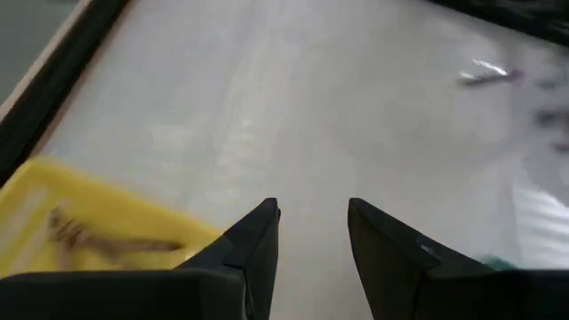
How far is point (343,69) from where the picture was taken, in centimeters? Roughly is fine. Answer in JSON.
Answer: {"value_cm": 35}
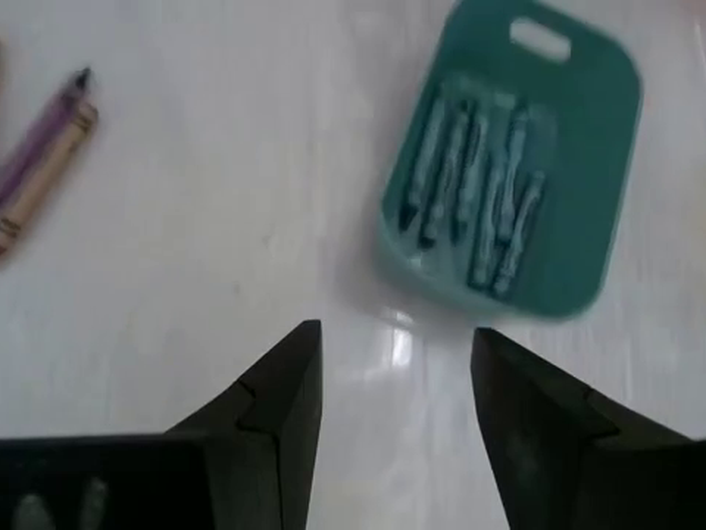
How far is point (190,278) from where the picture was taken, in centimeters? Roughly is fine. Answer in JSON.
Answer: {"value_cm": 23}
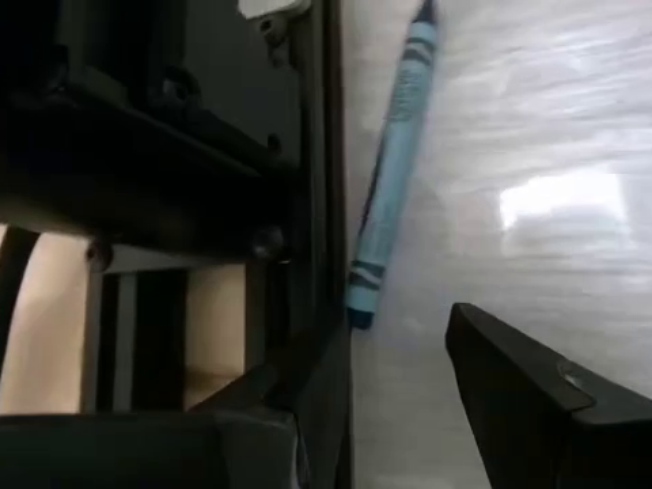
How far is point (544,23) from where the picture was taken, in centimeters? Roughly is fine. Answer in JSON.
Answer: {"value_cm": 10}
